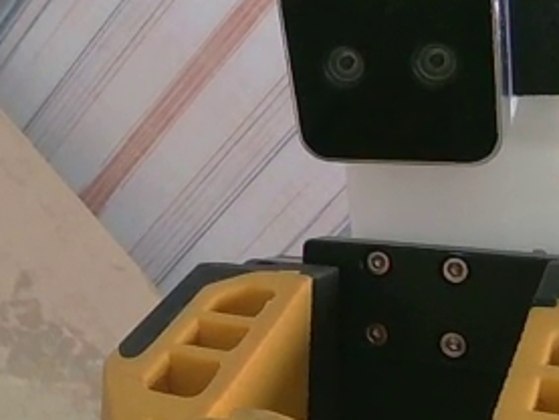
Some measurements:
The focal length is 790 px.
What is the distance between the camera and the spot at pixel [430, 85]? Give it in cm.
Somewhere near 15.4 cm.
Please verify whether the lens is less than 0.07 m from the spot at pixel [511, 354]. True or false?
False
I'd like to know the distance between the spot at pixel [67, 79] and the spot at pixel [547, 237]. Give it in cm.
77.3 cm
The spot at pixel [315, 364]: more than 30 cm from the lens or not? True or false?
False
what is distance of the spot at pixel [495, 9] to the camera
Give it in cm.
14.3 cm.
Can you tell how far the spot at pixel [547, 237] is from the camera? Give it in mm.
It's roughly 164 mm from the lens.
